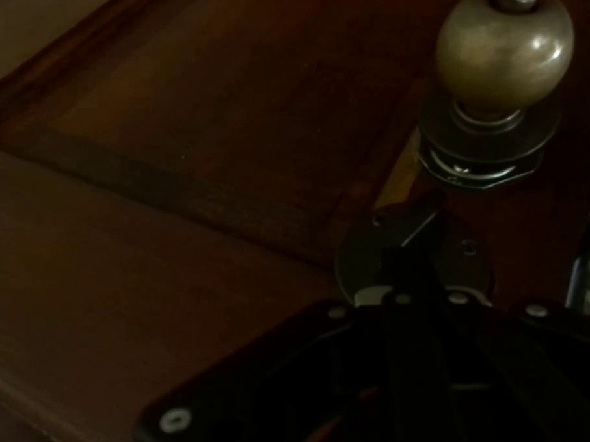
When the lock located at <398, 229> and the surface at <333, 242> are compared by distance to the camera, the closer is the lock located at <398, 229>.
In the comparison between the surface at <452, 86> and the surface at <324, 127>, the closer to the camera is the surface at <452, 86>.
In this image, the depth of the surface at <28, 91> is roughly 36.0 cm.
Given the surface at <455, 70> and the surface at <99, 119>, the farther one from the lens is the surface at <99, 119>.
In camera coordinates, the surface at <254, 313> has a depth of 19.9 cm.
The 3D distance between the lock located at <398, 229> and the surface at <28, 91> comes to 30.4 cm.
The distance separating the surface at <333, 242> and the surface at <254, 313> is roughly 5.8 cm.
